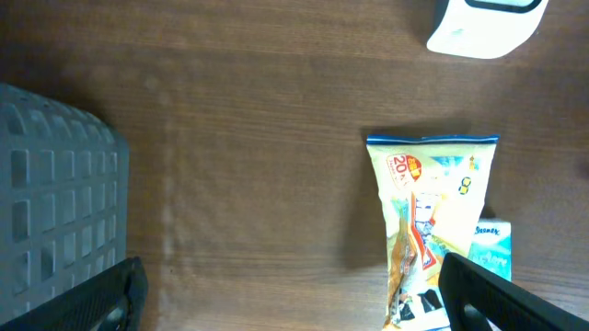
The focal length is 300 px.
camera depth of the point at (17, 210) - 0.199 m
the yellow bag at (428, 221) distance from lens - 0.323 m
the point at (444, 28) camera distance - 0.305 m
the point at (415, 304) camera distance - 0.322 m
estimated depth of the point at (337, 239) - 0.367 m
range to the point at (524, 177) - 0.355 m
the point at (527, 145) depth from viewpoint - 0.353 m
